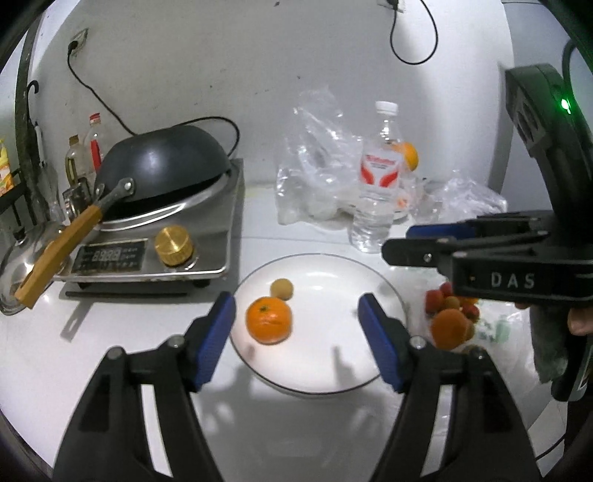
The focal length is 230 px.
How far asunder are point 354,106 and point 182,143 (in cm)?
45.1

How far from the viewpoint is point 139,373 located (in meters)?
0.057

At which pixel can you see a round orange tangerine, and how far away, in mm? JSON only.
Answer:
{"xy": [269, 320], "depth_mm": 186}

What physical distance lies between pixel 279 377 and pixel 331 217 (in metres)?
0.320

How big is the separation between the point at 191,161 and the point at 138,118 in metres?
0.359

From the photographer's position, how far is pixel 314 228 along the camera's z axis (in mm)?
406

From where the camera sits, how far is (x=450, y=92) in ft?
1.636

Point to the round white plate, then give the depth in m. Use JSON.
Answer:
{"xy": [326, 375], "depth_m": 0.172}

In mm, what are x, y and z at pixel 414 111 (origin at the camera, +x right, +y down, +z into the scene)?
(364, -389, 538)

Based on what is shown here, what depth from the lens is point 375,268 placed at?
0.311 metres

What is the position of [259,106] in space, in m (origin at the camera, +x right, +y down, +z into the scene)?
(-0.091, -0.341, 0.504)

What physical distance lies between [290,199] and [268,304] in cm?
23.6

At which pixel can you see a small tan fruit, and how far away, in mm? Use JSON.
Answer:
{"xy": [282, 288], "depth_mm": 240}

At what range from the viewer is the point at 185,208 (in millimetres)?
284

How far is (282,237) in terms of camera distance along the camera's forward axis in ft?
1.245

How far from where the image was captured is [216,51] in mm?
402

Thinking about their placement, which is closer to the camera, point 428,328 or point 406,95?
point 428,328

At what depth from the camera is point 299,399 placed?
15.8 cm

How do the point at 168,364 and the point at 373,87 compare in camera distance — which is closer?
the point at 168,364

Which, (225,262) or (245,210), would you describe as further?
(245,210)
